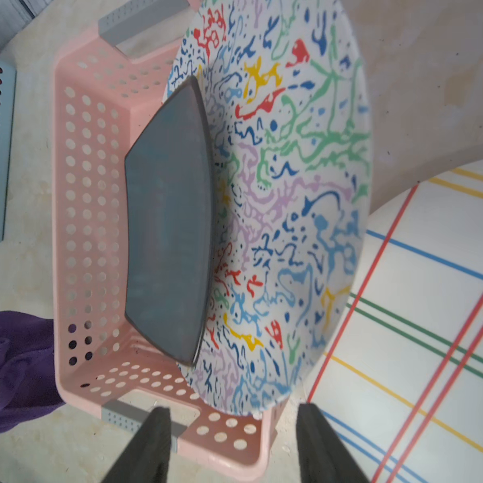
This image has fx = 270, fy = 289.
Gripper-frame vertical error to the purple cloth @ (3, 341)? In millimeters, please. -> 79 millimeters down.
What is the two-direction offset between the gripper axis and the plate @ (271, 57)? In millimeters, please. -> 18 millimeters right, 108 millimeters up.
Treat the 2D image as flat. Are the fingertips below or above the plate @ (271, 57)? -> Below.
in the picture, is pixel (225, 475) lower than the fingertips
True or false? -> True.
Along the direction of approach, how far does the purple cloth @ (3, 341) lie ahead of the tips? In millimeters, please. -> About 115 millimeters.
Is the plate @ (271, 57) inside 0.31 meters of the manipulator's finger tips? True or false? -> True.
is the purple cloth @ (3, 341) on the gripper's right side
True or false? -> False.
